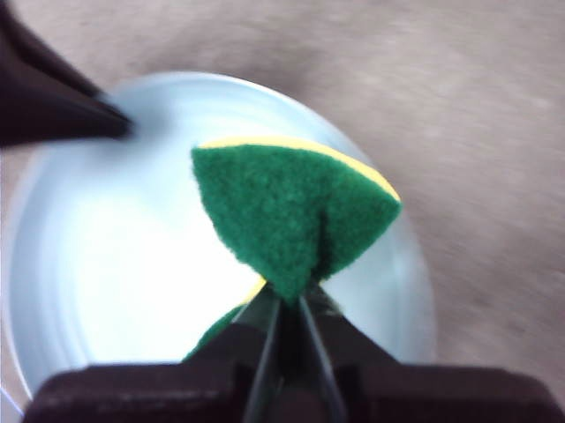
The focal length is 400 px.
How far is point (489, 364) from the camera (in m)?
0.242
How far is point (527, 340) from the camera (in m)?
0.244
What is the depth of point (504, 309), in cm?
25.0
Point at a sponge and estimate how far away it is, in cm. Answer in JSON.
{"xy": [295, 206], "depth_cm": 12.5}
